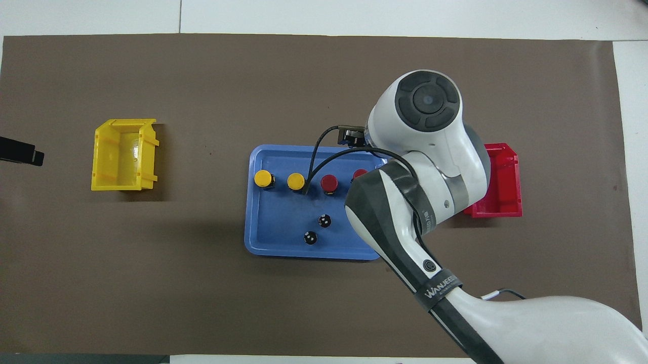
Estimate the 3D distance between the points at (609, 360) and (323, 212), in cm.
60.4
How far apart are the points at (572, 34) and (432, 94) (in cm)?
80.4
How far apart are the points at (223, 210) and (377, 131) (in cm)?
53.1
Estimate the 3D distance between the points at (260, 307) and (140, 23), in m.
0.793
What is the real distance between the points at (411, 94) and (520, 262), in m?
0.666
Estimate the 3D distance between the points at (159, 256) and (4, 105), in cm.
56.3
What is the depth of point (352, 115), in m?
0.880
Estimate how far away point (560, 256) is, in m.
0.842
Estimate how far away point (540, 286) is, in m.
0.830
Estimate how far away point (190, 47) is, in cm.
88.9
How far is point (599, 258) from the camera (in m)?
0.839
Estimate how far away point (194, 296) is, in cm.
82.4
